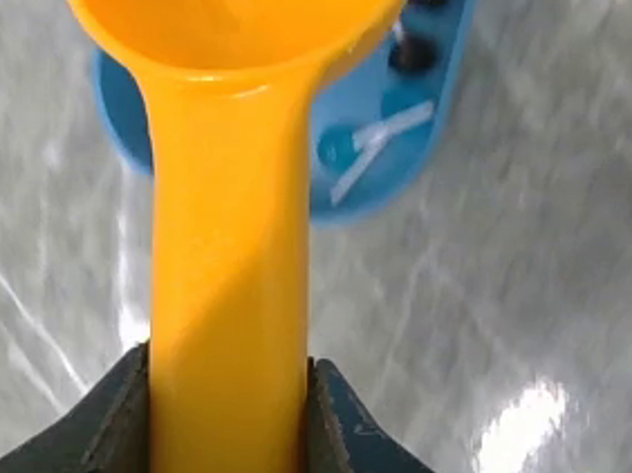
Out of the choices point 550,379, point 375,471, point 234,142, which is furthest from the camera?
point 550,379

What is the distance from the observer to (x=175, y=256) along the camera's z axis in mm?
118

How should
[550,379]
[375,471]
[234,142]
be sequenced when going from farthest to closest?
[550,379] > [234,142] > [375,471]

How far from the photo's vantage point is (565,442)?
285 mm

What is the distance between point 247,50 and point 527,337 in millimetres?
184

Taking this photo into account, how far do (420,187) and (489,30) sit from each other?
0.053 metres

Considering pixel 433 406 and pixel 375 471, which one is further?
pixel 433 406

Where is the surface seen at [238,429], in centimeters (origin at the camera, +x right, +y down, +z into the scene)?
(-1.1, 2.6, 11.8)

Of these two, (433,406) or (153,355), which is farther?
(433,406)

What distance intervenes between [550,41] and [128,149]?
134 mm

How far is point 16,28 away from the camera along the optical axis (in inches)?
11.71

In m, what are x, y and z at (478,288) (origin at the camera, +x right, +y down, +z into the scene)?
(0.052, 0.017, 0.285)

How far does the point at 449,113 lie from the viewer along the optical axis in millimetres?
283

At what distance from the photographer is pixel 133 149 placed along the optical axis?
254mm

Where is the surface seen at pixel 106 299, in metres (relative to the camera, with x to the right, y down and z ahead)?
(-0.072, 0.022, 0.299)

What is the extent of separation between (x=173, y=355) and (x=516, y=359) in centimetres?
18.8

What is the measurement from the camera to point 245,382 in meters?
0.118

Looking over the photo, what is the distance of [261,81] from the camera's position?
11.9 cm

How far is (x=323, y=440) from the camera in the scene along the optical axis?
108 millimetres

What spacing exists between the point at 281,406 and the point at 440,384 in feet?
0.581

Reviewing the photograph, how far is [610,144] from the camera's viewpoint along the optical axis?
0.915ft

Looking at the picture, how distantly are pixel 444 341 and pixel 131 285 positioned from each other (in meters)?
0.107
